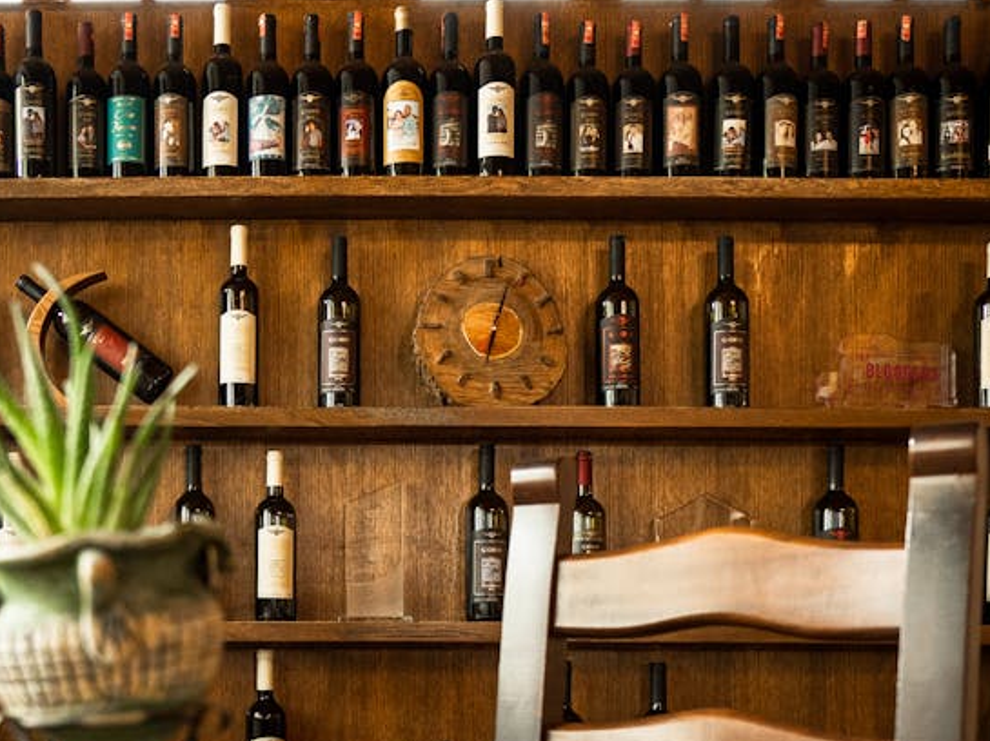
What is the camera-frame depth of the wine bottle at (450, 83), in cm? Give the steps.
Opposite edges: (450, 11), (450, 176)
Real size parallel to the image plane ≈ 28.2 cm
Size in pixels = 176 - 11 = 165 px
Focal length ≈ 1760 px
Distance from the camera = focal length · real size / size in pixels = 1760 · 28.2 / 165 = 300.8 cm
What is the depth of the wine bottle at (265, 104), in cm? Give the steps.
Opposite edges: (268, 12), (267, 177)
Real size parallel to the image plane ≈ 28.1 cm
Size in pixels = √((268 - 267)² + (177 - 12)²) = 165 px
Distance from the camera = focal length · real size / size in pixels = 1760 · 28.1 / 165 = 299.7 cm
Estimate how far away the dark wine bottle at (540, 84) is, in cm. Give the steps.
Opposite edges: (543, 11), (542, 176)
Real size parallel to the image plane ≈ 28.2 cm
Size in pixels = √((543 - 542)² + (176 - 11)²) = 165 px
Distance from the camera = focal length · real size / size in pixels = 1760 · 28.2 / 165 = 300.8 cm
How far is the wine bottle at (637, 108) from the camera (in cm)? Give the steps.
Opposite edges: (634, 19), (634, 177)
Real size parallel to the image plane ≈ 27.0 cm
Size in pixels = 177 - 19 = 158 px
Distance from the camera = focal length · real size / size in pixels = 1760 · 27.0 / 158 = 300.8 cm
